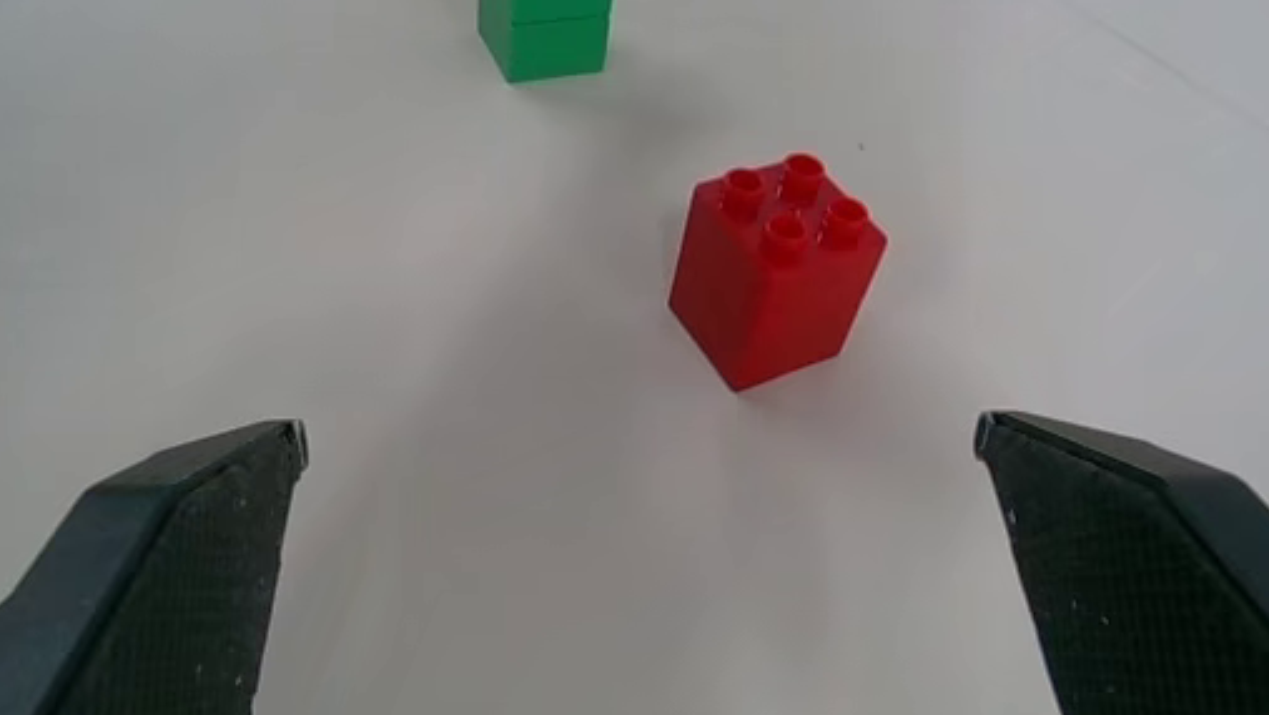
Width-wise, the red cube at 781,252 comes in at 4.8 centimeters.
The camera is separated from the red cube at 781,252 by 20.1 centimeters.
